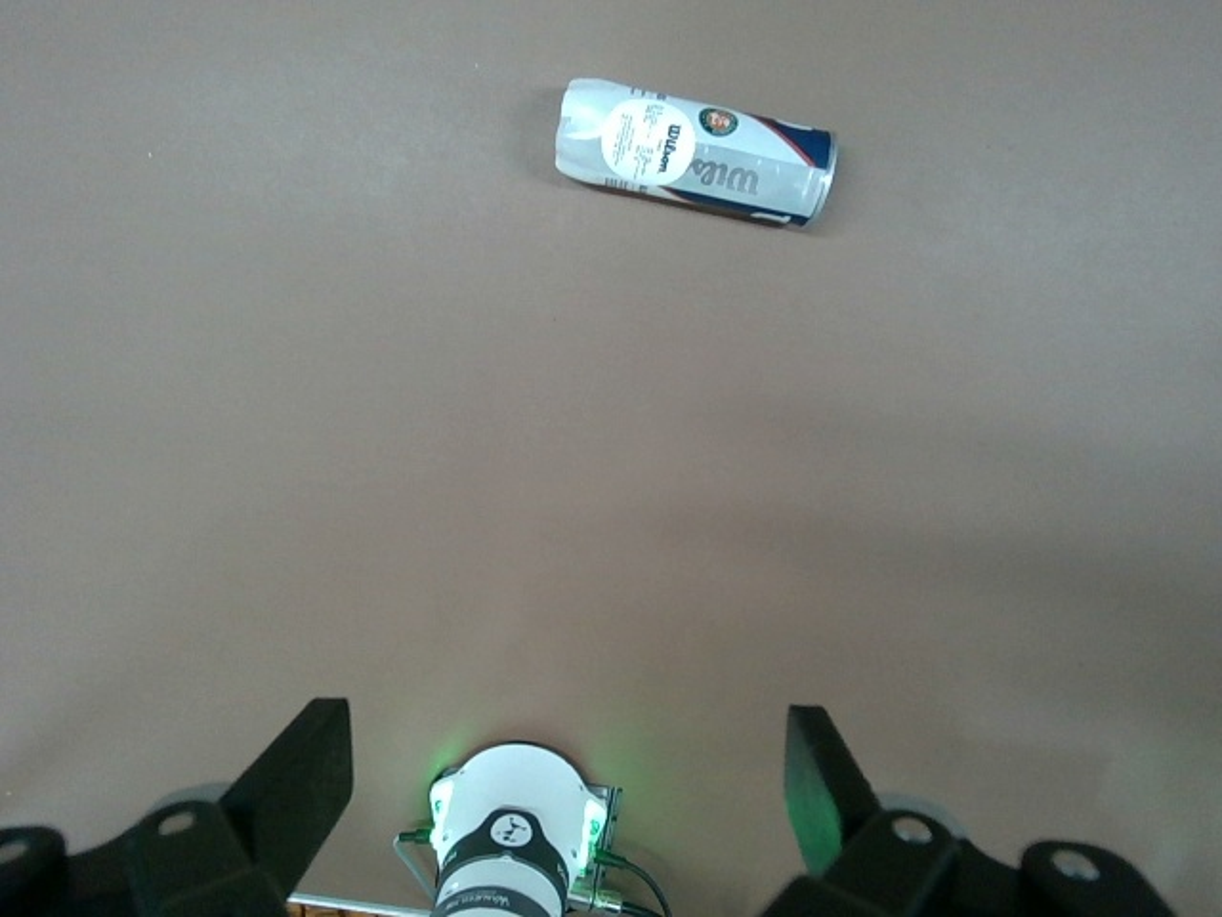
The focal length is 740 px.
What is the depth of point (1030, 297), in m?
0.65
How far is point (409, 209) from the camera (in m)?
0.64
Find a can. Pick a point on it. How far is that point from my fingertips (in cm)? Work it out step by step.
Where the fingertips would meet: at (570, 746), depth ≈ 16.4 cm
Can: at (625, 138), depth ≈ 55.1 cm
Ahead = object depth - fingertip depth = 55.1 - 16.4 = 38.7 cm
Right of the fingertips ≈ 1.7 cm
Down from the fingertips ≈ -30.8 cm
Total distance = √(ahead² + right² + down²) = √(38.7² + 1.7² + (-30.8)²) = 49.5 cm
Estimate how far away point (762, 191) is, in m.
0.57
